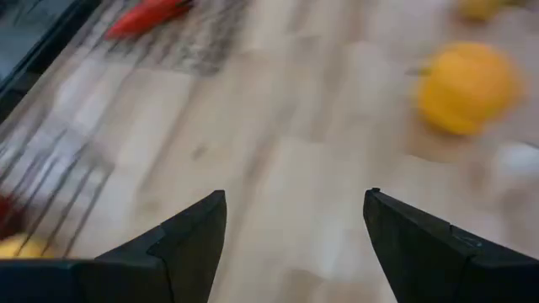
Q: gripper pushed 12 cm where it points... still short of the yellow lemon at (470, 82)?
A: Yes
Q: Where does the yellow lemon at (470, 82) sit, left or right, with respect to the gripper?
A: Right, that's it.
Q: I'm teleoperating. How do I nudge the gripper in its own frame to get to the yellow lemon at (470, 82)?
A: Move the gripper 16.3 cm to the right, 3.3 cm up and 14.7 cm forward.
